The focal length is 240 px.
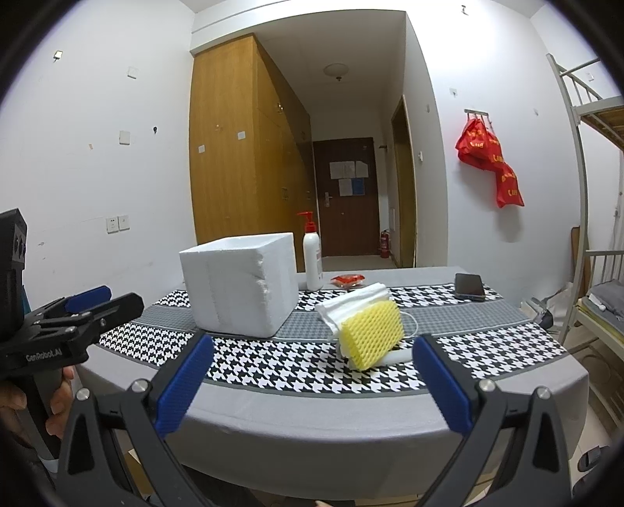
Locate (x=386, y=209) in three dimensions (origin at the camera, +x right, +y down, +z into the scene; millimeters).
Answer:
(1262, -960, 3884)

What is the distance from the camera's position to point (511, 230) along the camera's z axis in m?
1.23

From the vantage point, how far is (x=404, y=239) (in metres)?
2.90

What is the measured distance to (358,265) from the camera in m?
3.60

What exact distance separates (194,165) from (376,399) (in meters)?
1.97

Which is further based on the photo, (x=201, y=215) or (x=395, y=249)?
(x=395, y=249)

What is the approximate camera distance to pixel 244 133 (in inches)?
59.04

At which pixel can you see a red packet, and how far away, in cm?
(348, 279), 61.0 cm

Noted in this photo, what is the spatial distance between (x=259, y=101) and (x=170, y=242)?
1280 millimetres

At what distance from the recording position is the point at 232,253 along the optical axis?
37.1 centimetres

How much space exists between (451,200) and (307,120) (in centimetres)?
301.7

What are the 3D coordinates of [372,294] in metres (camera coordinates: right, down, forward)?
(0.089, 0.043, 0.346)

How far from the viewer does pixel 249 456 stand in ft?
0.69

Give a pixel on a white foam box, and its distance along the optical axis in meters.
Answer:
(238, 284), 0.384 meters

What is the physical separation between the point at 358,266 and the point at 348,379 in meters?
3.33

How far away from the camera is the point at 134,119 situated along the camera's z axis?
97.7 centimetres

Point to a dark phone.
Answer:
(469, 286)

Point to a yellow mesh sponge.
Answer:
(371, 333)

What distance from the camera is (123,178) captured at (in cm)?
100.9

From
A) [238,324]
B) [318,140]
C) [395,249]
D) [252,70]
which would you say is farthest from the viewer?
[318,140]
